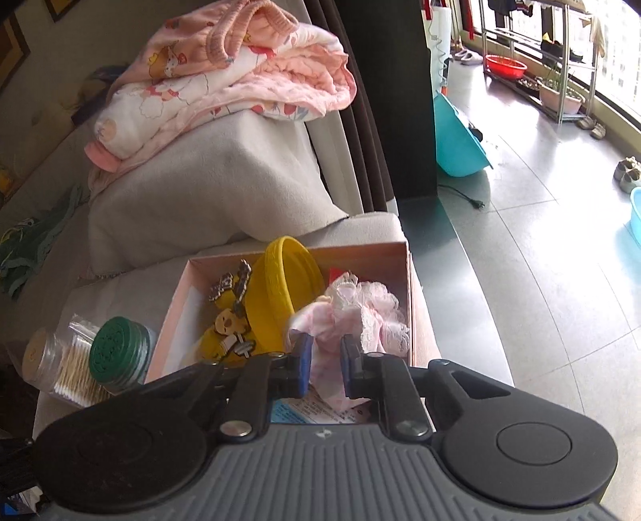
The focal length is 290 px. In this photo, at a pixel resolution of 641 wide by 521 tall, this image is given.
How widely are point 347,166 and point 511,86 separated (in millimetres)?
1851

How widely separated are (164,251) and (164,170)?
0.122 m

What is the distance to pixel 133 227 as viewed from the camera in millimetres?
312

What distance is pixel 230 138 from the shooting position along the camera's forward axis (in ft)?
0.855

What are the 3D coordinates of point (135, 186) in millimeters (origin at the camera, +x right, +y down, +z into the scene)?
(-209, -92, 276)

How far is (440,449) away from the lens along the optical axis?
0.162 feet

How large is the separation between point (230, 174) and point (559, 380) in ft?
2.868

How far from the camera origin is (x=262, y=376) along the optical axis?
0.078 m

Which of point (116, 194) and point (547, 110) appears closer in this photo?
point (116, 194)

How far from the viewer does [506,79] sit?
62.06 inches

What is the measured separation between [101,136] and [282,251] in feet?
0.831

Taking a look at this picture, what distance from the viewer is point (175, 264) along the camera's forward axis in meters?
0.356

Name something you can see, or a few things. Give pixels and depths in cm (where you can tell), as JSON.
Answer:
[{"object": "yellow soft toy", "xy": [281, 289], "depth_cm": 17.5}, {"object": "cardboard box", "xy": [176, 297], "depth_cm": 23.8}, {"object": "pink lace-trimmed cloth", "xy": [361, 313]}, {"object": "green-lidded glass jar", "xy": [118, 353]}]

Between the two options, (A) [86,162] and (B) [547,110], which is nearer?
(A) [86,162]

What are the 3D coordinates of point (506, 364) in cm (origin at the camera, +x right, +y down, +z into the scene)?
(47.7, 24.7, 64.4)

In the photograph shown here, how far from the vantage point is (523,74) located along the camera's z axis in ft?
4.915

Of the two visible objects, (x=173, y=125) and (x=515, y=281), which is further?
(x=515, y=281)

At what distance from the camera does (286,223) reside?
280mm
